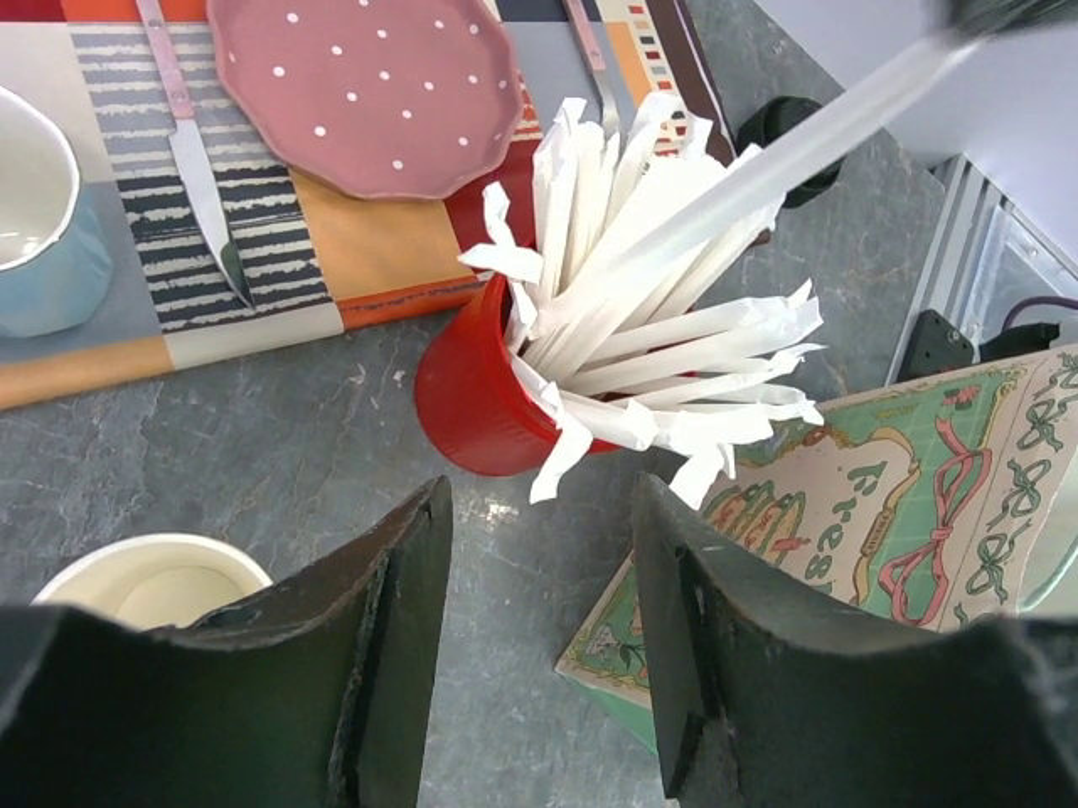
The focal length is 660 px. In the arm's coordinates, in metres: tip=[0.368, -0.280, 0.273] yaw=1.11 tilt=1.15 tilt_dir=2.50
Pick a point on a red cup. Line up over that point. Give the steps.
Red cup: pixel (477, 416)
Spot straight below the gripper: (383, 537)
Error right in the image: about 0.031 m
Error up in the image: about 0.055 m
Image right, in the arm's axes = (cos(yaw), sin(yaw)) = (cos(1.11), sin(1.11)) = (0.445, 0.896)
Image up, in the arm's axes = (-sin(yaw), cos(yaw)) = (-0.896, 0.445)
Move = error right * image right + error up * image up = 0.031 * (0.445, 0.896) + 0.055 * (-0.896, 0.445) = (-0.035, 0.052) m
Goal = tip + move = (0.368, -0.280) + (-0.035, 0.052) = (0.333, -0.228) m
Length of the move = sqrt((-0.035)^2 + 0.052^2) = 0.063 m
Lined up to begin with (within 0.02 m)? 0.063 >= 0.02, so no
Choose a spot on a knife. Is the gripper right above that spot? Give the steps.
Knife: pixel (189, 150)
Spot straight below the gripper: (383, 537)
Error right in the image: about -0.125 m
Error up in the image: about 0.217 m
Image right, in the arm's axes = (cos(yaw), sin(yaw)) = (cos(1.11), sin(1.11)) = (0.445, 0.896)
Image up, in the arm's axes = (-sin(yaw), cos(yaw)) = (-0.896, 0.445)
Move = error right * image right + error up * image up = -0.125 * (0.445, 0.896) + 0.217 * (-0.896, 0.445) = (-0.250, -0.015) m
Goal = tip + move = (0.368, -0.280) + (-0.250, -0.015) = (0.118, -0.295) m
Length of the move = sqrt((-0.250)^2 + (-0.015)^2) = 0.250 m
Lined up (within 0.02 m)? 0.250 >= 0.02, so no
